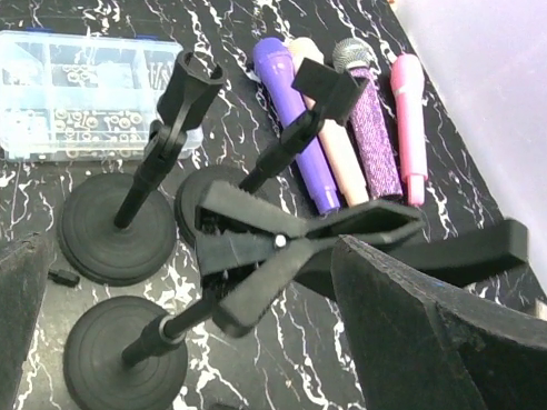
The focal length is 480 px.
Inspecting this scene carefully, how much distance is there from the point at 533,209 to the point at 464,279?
0.58 metres

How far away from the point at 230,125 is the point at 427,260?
38.0 cm

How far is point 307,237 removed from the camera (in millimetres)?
167

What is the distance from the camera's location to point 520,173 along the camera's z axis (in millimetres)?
747

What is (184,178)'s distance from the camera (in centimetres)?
52.1

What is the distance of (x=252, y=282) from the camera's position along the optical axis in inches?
6.22

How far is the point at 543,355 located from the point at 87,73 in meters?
0.53

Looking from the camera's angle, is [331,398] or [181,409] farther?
[331,398]

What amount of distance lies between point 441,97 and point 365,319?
751mm

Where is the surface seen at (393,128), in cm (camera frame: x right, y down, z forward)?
(16.5, -10.9, 71.0)

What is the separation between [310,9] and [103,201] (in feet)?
1.55

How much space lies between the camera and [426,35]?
0.84 m

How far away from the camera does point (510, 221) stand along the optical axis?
0.23 m

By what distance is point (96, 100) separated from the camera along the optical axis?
497mm

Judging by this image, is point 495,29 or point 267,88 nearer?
point 267,88

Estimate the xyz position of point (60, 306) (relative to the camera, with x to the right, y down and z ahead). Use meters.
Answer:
(-0.190, 0.091, 0.409)

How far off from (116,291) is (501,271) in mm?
329

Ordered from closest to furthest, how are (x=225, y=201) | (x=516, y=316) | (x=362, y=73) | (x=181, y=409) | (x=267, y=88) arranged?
(x=516, y=316)
(x=225, y=201)
(x=181, y=409)
(x=267, y=88)
(x=362, y=73)

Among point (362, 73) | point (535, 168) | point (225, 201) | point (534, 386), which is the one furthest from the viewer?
point (535, 168)

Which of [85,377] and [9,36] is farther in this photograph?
[9,36]

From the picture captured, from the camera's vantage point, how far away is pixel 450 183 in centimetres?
71.7

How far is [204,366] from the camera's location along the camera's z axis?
0.45 metres

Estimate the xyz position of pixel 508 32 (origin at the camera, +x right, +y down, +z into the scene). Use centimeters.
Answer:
(33.1, -24.7, 73.4)
